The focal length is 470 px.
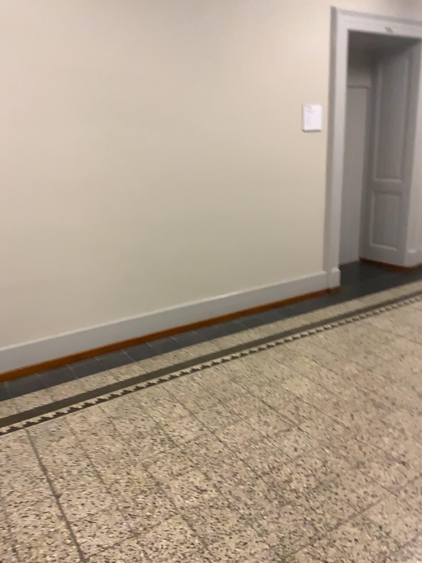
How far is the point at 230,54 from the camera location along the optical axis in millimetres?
3535

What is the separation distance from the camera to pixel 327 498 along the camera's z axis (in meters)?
1.97

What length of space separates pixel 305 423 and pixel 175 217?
1.83 metres

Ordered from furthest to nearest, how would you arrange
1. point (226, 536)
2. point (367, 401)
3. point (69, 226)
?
1. point (69, 226)
2. point (367, 401)
3. point (226, 536)

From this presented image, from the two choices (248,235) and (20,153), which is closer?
(20,153)

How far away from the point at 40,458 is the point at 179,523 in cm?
83

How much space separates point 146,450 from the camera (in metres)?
2.33

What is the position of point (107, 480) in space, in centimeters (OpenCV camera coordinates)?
(-47, 90, 212)

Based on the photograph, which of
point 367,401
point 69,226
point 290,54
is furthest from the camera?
point 290,54

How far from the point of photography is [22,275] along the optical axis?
3.06 m

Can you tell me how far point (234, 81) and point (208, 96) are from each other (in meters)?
0.27

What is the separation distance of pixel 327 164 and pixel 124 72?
2.05 m

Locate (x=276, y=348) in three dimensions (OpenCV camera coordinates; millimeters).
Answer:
(477, 484, 3405)

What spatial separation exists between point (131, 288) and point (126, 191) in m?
0.72

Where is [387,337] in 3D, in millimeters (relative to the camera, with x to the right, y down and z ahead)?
(1308, 414, 3491)

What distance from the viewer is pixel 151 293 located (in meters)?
3.64

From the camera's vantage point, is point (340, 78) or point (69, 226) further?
point (340, 78)

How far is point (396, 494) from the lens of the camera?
78.2 inches

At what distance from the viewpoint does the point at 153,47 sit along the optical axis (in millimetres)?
3199

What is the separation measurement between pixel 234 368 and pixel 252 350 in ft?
0.96

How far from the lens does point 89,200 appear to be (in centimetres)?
320

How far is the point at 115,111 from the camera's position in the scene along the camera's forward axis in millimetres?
3161

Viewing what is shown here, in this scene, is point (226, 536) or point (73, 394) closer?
point (226, 536)
